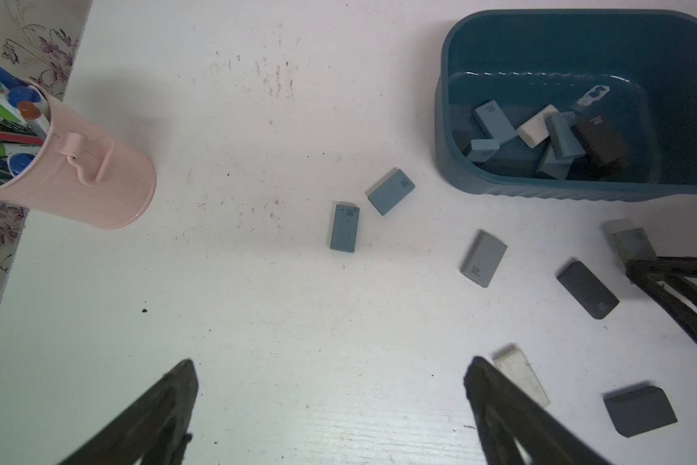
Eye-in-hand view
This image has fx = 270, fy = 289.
- After a horizontal flip of the picture, would the blue-grey eraser seen at (398, 185) sit further to the right or left than the black eraser seen at (578, 280)?
A: left
B: right
- B
- Hauling the blue-grey eraser seen at (398, 185) over to the white eraser seen at (532, 132), which side of the blue-grey eraser seen at (398, 185) is the trailing side, right or left?
A: right
B: left
- B
- Which has less clearance from the photo's top edge, the black eraser seen at (578, 280) or the white eraser seen at (532, 132)?
A: the white eraser
B: the black eraser
- A
- If this photo were printed on thin paper, held up to a light and viewed from the back, on which side would the white eraser seen at (532, 132) be: left or right?
A: left
B: right
- A
- Turn the image upside down: which of the black eraser seen at (578, 280) or the blue-grey eraser seen at (398, 185) would now appear lower?
A: the black eraser
B: the blue-grey eraser
- B
